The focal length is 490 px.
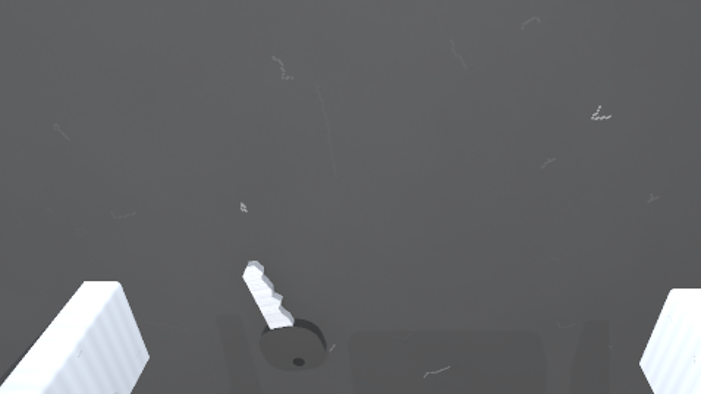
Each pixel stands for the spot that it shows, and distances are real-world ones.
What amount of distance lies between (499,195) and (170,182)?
0.282ft

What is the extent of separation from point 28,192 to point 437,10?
0.379 feet

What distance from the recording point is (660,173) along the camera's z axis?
0.12 metres

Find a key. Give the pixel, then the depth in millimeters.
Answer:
(282, 330), 153 millimeters

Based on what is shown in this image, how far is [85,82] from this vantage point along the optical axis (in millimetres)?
118

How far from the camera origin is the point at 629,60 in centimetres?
10.4

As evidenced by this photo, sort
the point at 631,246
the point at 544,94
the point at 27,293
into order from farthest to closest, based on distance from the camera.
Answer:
the point at 27,293
the point at 631,246
the point at 544,94

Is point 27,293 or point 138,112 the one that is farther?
point 27,293

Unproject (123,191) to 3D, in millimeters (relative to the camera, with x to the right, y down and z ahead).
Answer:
(-59, -2, 134)

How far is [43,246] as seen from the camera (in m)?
0.15

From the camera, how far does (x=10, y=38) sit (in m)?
0.11

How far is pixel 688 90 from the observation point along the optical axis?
0.348 feet

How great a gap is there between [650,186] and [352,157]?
7.8cm

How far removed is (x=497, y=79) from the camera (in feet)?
0.36

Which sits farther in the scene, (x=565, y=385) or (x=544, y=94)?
(x=565, y=385)

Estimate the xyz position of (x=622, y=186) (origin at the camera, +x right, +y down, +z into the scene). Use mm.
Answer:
(71, -3, 121)

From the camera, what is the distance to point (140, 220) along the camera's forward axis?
0.14 m

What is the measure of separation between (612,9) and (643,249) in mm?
69
